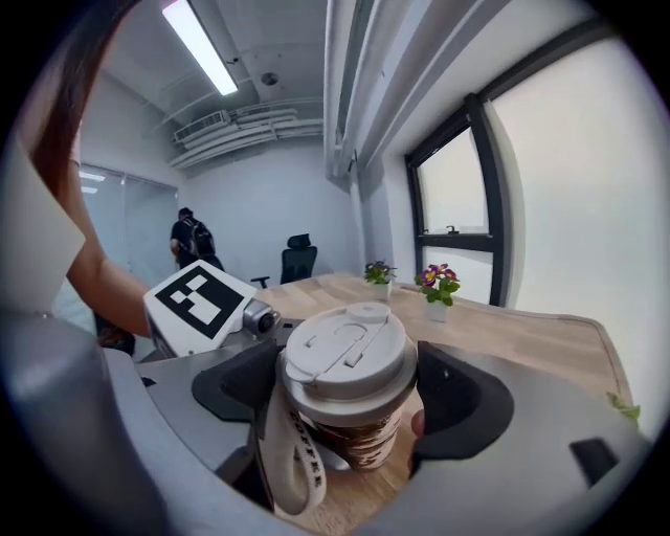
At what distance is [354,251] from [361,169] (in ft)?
4.273

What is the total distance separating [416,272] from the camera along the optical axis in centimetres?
159.6

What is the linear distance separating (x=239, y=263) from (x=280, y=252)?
780mm

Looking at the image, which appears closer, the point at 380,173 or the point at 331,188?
the point at 380,173

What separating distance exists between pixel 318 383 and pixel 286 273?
1995mm

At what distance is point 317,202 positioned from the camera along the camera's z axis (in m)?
2.465

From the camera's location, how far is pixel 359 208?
210.3cm

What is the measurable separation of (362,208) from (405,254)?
41.26 inches

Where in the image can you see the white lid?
(352, 356)

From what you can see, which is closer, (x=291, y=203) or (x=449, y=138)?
(x=449, y=138)

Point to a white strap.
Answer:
[286,449]

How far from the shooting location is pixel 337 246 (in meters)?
2.601

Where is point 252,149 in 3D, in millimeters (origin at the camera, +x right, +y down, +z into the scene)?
(-1574, -2076, 2203)

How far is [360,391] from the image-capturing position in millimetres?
66

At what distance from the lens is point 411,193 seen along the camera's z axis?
1.436 meters

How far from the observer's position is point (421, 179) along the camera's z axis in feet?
4.329

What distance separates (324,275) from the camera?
1139 mm

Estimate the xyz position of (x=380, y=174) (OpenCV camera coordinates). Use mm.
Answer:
(413, -986, 1529)

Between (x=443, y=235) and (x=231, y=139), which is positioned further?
(x=231, y=139)

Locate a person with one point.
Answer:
(194, 239)
